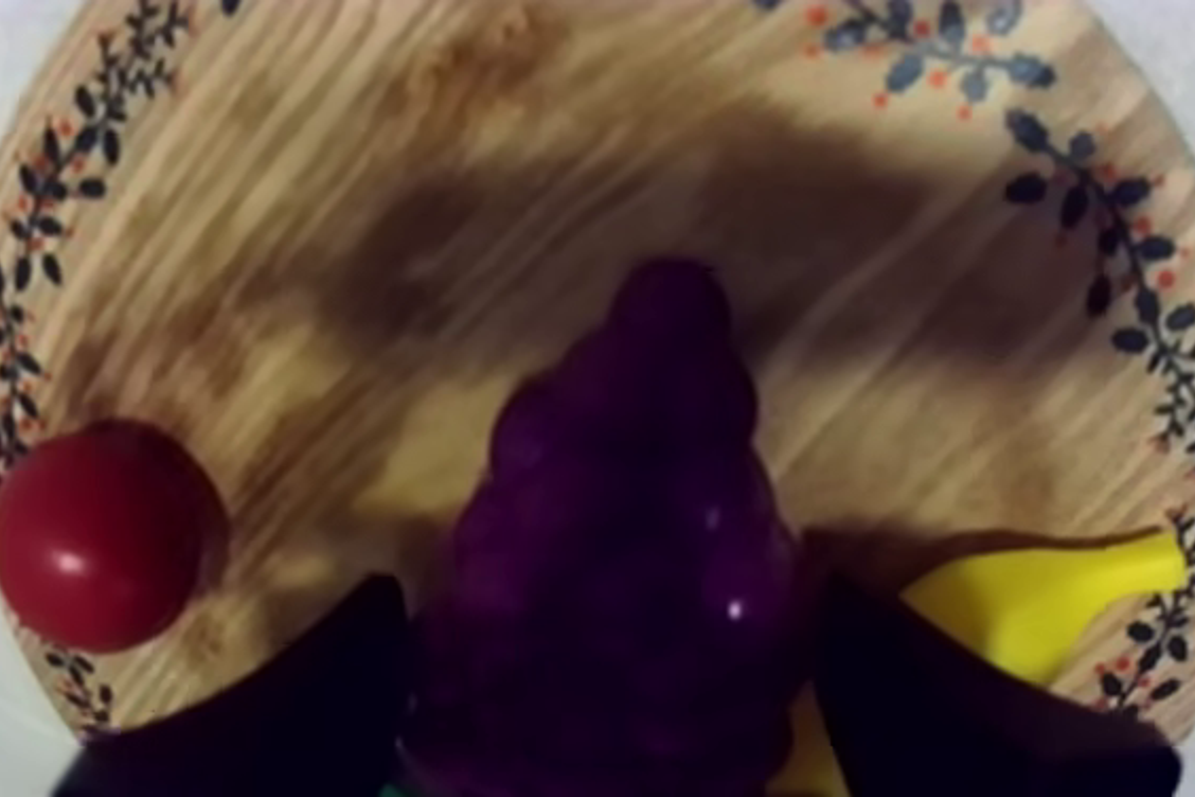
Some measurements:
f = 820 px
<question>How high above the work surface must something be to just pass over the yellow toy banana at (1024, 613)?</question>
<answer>2.6 cm</answer>
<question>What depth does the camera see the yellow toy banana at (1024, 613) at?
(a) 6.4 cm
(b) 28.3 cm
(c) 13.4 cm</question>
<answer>(c) 13.4 cm</answer>
